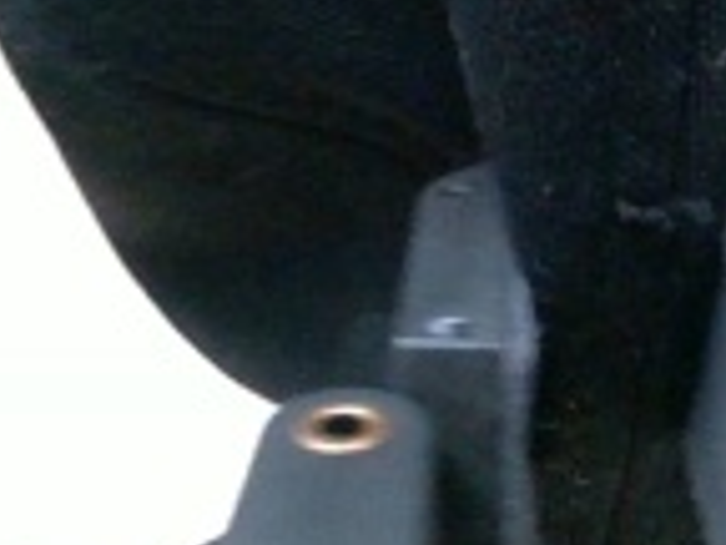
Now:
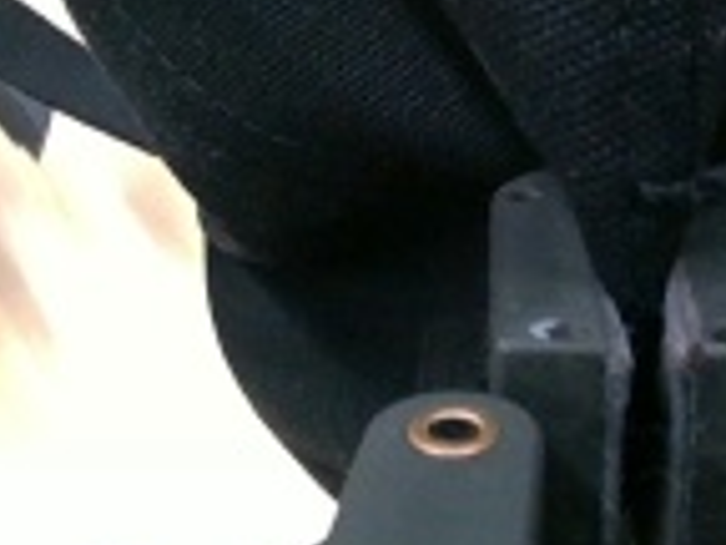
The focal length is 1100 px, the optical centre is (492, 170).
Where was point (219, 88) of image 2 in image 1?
moved
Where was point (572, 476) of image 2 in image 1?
on the gripper
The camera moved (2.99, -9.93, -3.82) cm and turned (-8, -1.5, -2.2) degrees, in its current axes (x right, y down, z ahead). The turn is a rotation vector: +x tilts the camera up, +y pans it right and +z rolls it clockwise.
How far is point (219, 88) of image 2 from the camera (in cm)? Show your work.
Same point in image 1: it moved, so can't triangulate
Depth by eye: about 11.4 cm
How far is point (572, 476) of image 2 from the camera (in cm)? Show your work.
Same point in image 1: it moves with the camera, so can't triangulate
Depth by eye: about 7.9 cm
